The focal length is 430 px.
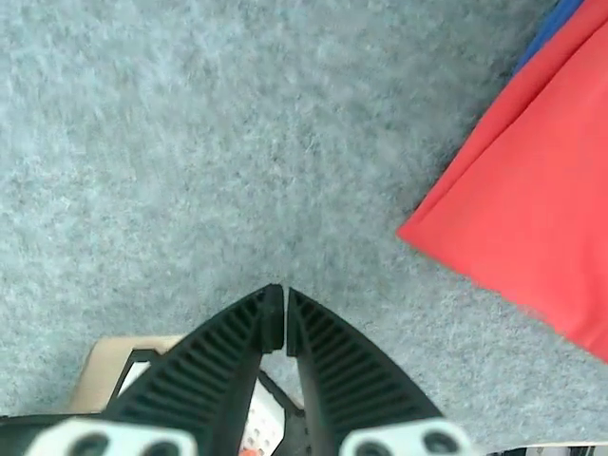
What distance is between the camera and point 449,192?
193 millimetres

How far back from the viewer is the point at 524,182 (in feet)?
0.61

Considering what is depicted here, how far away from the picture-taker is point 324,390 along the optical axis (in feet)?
0.30

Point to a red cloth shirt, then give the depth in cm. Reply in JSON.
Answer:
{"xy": [532, 218], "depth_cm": 19.2}

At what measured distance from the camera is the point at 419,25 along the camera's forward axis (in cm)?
18.9

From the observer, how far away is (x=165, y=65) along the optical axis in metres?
0.20

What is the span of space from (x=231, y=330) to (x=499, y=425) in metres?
0.24

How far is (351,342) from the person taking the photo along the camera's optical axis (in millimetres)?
107

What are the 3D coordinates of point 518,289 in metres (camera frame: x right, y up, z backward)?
(0.104, -0.031, -0.207)

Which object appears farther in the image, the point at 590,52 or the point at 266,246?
the point at 266,246

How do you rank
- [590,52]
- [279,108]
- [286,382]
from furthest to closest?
[286,382]
[279,108]
[590,52]

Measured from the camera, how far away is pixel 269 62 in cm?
19.4

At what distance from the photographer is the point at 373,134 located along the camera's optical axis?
205 mm

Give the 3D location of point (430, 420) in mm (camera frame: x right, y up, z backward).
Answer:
(24, -36, -79)

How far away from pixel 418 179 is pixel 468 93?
0.147ft

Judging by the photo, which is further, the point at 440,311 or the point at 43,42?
the point at 440,311

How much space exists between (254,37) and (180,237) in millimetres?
106

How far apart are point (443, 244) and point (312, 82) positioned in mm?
97
